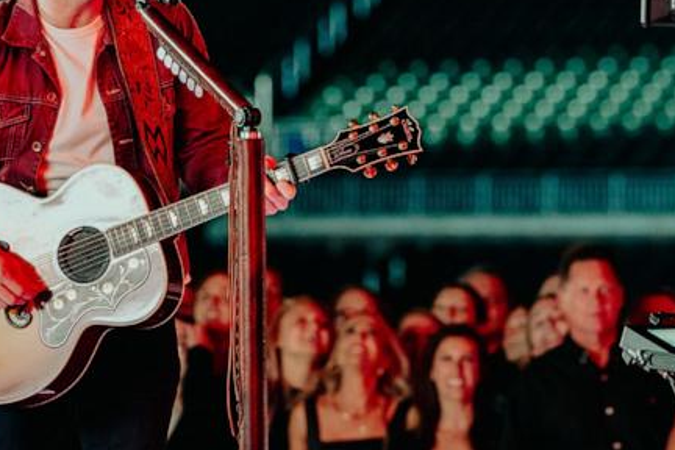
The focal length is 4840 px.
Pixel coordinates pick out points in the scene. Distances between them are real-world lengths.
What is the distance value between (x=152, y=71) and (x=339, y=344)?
5.72 metres

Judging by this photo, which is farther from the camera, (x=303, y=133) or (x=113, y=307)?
(x=303, y=133)

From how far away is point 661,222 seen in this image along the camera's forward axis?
3922cm

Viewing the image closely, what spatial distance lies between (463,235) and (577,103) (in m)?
2.72

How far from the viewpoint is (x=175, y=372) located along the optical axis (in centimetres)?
864

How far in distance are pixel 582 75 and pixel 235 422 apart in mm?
33366

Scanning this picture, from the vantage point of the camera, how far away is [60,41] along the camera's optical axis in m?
8.69

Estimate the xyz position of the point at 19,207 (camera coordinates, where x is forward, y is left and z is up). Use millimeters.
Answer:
(8620, 566, 32)

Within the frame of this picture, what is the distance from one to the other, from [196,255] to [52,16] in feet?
95.7

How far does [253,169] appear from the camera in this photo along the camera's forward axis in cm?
746

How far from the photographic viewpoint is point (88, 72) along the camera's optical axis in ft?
28.3

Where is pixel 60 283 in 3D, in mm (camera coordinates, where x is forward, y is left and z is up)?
(8518, 488, -103)

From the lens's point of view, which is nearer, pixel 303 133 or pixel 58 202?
pixel 58 202

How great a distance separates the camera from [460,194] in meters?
40.8

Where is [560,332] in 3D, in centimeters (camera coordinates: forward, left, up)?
(1426, -66, -32)

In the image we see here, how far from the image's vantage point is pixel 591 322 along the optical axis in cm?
1360

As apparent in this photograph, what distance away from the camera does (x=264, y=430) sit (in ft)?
24.7

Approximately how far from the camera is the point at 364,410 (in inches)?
560

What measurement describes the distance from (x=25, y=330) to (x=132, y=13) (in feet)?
2.23

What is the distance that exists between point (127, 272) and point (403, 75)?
115 feet
